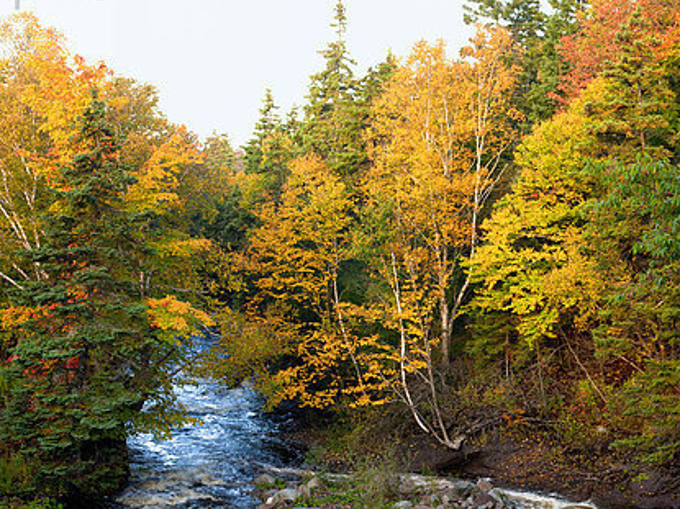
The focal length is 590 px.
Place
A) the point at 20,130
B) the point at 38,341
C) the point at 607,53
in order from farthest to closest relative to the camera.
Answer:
the point at 607,53
the point at 20,130
the point at 38,341

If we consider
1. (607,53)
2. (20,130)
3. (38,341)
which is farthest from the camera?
(607,53)

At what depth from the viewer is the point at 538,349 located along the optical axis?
20636 mm

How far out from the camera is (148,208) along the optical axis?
18.6m

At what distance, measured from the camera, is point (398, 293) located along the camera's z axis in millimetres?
20486

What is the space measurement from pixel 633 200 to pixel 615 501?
11.5 m

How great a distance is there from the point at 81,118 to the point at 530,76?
89.6 feet

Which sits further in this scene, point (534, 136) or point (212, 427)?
point (212, 427)

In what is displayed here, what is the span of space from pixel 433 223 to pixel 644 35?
850cm

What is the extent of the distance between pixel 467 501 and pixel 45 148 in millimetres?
16663

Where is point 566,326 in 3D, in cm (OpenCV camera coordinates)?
(841, 268, 2152)

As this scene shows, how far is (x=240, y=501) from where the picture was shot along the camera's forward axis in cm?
1589

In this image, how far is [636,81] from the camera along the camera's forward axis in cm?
1689

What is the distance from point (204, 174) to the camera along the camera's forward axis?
30.1 meters

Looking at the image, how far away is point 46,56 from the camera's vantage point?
750 inches

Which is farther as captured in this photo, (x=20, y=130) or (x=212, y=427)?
(x=212, y=427)

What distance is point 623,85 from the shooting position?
671 inches

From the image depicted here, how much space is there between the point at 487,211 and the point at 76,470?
17.0 meters

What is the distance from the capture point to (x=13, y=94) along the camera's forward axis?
64.0 feet

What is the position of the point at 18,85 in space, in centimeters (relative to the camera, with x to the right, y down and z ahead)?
(-1061, -558, 1990)

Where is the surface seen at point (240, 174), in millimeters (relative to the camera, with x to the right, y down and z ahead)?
(-9385, -7559, 55931)

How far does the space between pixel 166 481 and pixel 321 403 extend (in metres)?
6.74

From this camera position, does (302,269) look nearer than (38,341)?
No
